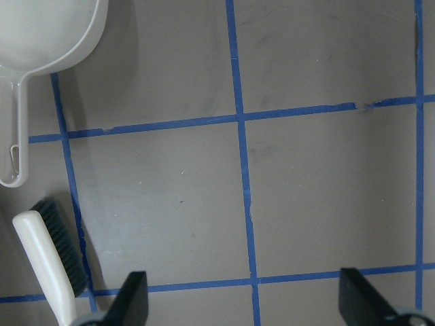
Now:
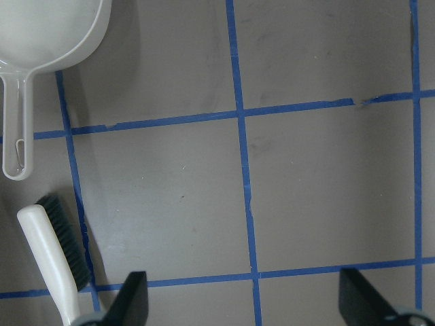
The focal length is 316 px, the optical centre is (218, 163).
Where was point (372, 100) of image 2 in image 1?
[374, 104]
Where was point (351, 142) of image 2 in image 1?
[353, 147]
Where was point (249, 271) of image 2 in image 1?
[248, 276]
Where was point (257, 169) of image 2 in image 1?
[257, 174]
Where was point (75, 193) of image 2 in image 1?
[71, 198]
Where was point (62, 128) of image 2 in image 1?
[58, 132]
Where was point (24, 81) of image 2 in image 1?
[19, 84]
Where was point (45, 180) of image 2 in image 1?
[41, 184]
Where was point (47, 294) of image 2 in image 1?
[43, 299]
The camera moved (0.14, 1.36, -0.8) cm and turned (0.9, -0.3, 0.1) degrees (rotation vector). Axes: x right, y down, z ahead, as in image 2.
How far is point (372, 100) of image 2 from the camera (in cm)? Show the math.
In image 1: (374, 104)
Lens distortion: small
With the camera's turn undone = (374, 104) rotated by (-0.9, 0.3, -0.1) degrees = (376, 109)
Shift in y = 109 - 100 = 9 px, too small to triangulate
Estimated depth ≈ 43.0 cm
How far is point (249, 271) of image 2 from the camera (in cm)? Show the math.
In image 1: (248, 276)
Lens distortion: small
With the camera's turn undone = (248, 276) rotated by (-0.9, 0.3, -0.1) degrees = (250, 282)
Shift in y = 282 - 271 = 11 px
Pixels from centre = 282 - 163 = 119 px
Depth = (focal length · move down - pixels from centre · move ahead) / shift = (316 · 1.36 - 119 · (-0.8)) / 11 = (429.76 - (-95.2)) / 11 = 524.96 / 11 = 47.7 cm
